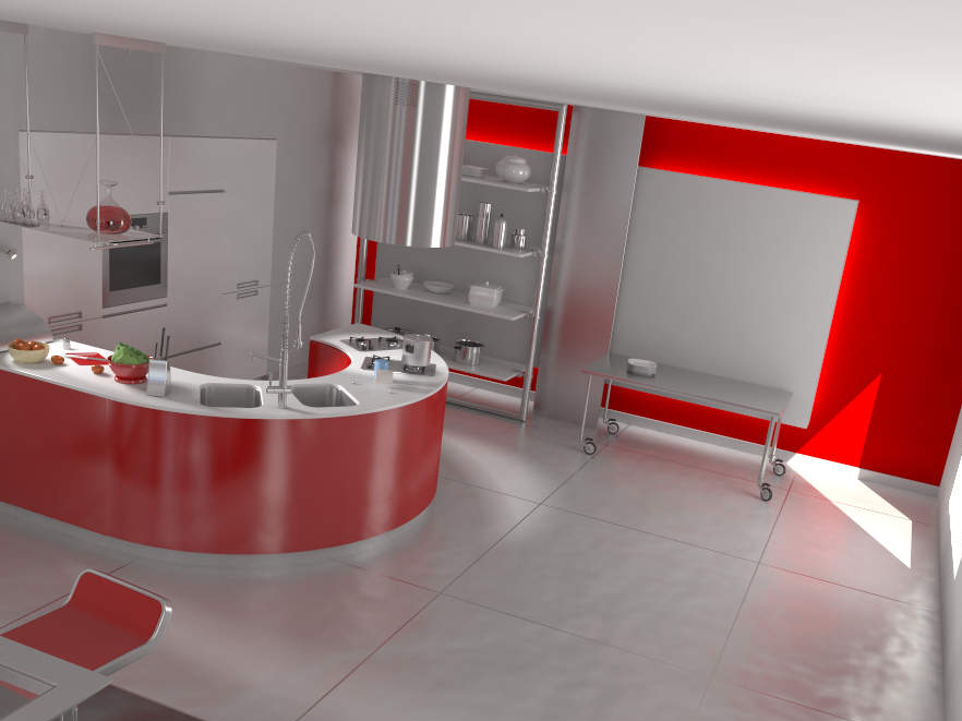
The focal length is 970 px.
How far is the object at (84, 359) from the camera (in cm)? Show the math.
Edges: (70, 358), (106, 358)
Real size ≈ 20.2 cm
Apparent size = 106 − 70 = 36 px
Distance from the camera = focal length × real size / apparent size = 970 × 20.2 / 36 = 544.3 cm
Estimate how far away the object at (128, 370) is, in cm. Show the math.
Edges: (109, 364), (148, 370)
Real size ≈ 21.4 cm
Apparent size = √((148 − 109)² + (370 − 364)²) = 39 px
Distance from the camera = focal length × real size / apparent size = 970 × 21.4 / 39 = 532.3 cm
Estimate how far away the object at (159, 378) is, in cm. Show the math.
Edges: (161, 360), (157, 396)
Real size ≈ 19.1 cm
Apparent size = √((161 − 157)² + (396 − 360)²) = 36 px
Distance from the camera = focal length × real size / apparent size = 970 × 19.1 / 36 = 514.6 cm
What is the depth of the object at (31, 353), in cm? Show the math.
Edges: (8, 351), (49, 351)
Real size ≈ 22.0 cm
Apparent size = 49 − 8 = 41 px
Distance from the camera = focal length × real size / apparent size = 970 × 22.0 / 41 = 520.5 cm
